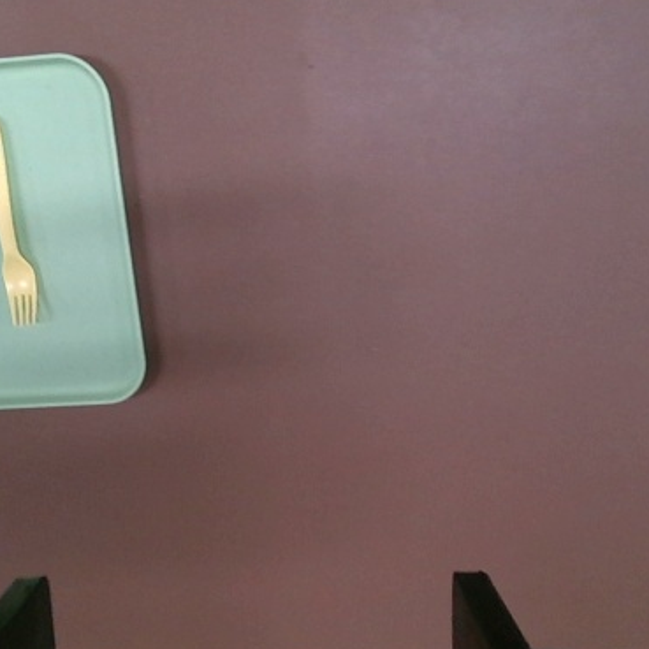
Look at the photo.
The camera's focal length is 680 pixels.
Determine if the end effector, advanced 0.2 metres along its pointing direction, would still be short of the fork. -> Yep
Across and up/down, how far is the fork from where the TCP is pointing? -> Left 0.203 metres, up 0.066 metres
